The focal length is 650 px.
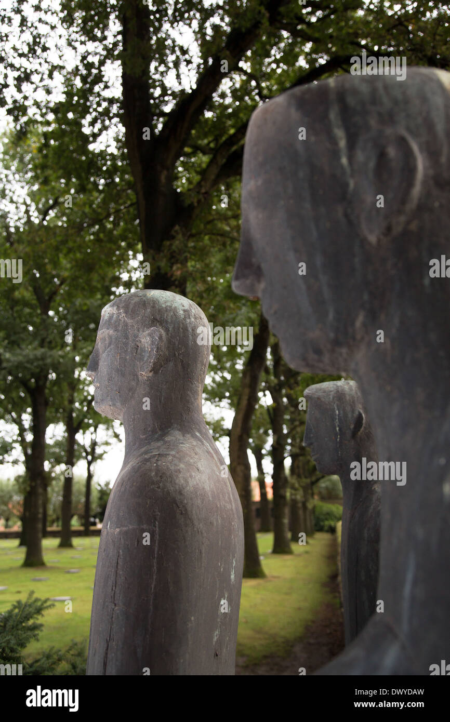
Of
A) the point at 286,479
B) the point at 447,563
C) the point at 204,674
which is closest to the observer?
the point at 447,563

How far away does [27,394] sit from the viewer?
810 inches

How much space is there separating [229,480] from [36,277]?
14.7 metres

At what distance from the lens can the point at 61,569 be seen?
1802cm

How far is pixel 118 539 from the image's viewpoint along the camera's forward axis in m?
2.58

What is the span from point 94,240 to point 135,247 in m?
0.90

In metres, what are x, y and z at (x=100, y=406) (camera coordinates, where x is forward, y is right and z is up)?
(3.13, -0.60, -0.22)

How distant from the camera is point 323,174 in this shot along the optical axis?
1466 millimetres

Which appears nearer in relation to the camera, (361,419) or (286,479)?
(361,419)

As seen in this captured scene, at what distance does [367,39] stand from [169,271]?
4.74m

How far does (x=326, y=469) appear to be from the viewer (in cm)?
324

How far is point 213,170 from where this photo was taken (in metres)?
10.5

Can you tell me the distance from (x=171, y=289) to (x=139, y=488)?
6.50 metres

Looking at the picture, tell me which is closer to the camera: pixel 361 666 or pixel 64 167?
pixel 361 666

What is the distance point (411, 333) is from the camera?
4.57 ft

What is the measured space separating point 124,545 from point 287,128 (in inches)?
68.0

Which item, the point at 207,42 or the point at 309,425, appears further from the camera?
the point at 207,42

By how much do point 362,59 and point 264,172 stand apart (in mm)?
8404

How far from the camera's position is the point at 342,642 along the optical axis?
10.4 m

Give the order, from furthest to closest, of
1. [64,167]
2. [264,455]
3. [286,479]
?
[264,455] → [286,479] → [64,167]

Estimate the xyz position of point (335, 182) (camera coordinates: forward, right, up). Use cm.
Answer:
(146, 25, 40)

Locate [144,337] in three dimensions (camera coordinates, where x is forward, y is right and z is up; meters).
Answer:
(2.96, -0.37, 0.11)

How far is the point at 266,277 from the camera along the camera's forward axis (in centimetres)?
159
